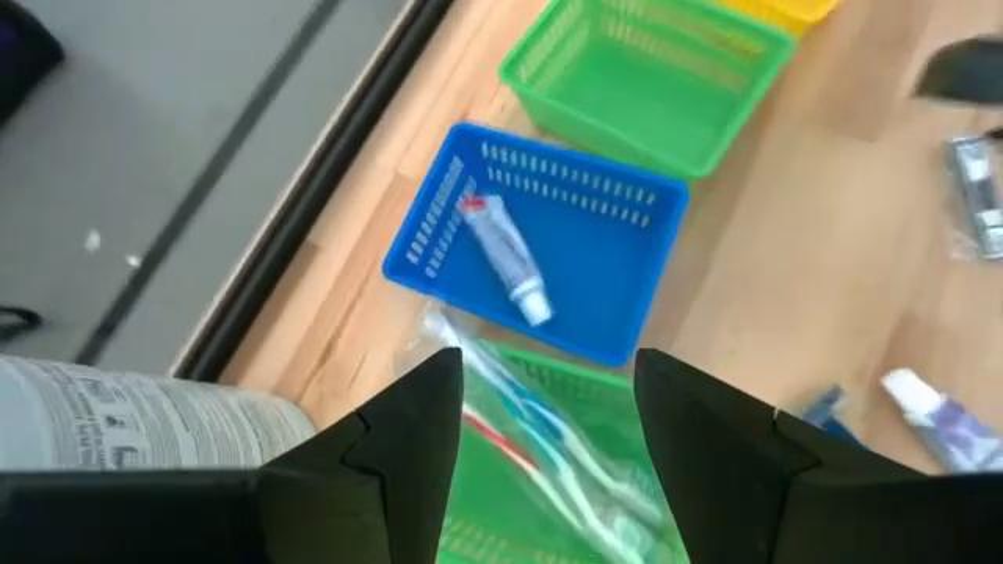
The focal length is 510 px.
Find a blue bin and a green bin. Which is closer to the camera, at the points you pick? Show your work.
Blue bin: at (611, 273), depth ≈ 33.3 cm
Green bin: at (549, 486), depth ≈ 26.3 cm
Comparison: 26.3 < 33.3
Closer: green bin
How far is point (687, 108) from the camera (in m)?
0.358
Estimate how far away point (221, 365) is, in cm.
36.0
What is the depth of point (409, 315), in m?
0.352
